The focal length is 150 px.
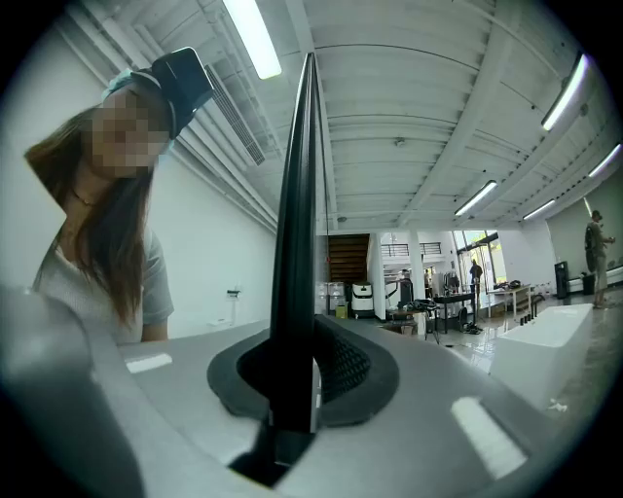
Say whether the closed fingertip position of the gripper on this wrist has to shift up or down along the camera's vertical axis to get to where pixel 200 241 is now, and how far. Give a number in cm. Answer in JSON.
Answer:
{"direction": "up", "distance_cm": 10.9}

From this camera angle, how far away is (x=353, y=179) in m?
2.02

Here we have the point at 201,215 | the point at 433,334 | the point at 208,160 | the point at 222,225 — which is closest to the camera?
the point at 208,160

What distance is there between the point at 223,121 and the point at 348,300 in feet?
14.21

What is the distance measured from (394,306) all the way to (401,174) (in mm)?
2765

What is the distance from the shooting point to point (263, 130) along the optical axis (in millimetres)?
1280

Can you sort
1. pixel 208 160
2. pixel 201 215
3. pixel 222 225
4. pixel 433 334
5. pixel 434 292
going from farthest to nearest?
1. pixel 434 292
2. pixel 433 334
3. pixel 222 225
4. pixel 201 215
5. pixel 208 160

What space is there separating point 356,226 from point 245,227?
7.991 ft

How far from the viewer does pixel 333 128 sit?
1.27 meters

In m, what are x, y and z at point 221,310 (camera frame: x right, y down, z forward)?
(-1.210, 0.877, 1.725)

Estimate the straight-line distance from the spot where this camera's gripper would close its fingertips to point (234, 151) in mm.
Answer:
1948

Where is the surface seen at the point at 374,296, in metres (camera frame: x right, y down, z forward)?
(1.624, 1.272, 3.465)

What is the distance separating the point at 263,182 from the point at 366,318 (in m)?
3.69

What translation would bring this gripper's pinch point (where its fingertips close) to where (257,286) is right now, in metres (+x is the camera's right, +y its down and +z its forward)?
(-0.972, 0.688, 2.464)

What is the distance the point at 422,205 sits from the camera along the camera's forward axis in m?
2.34

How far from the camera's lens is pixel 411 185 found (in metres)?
1.98

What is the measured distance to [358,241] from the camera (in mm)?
3881

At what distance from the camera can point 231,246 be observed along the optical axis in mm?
2042

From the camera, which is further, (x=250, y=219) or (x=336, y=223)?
(x=336, y=223)

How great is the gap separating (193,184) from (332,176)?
1.73 metres

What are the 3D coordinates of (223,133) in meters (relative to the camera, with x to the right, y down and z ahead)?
(-0.923, -1.196, 1.193)

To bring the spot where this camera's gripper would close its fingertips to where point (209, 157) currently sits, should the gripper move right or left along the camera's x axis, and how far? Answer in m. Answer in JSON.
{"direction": "left", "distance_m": 1.117}

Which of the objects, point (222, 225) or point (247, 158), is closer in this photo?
point (247, 158)

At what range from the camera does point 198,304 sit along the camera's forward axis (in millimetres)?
1404

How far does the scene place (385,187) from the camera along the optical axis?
2.12 metres

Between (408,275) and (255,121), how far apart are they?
4.30 meters

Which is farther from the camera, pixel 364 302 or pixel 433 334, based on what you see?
pixel 364 302
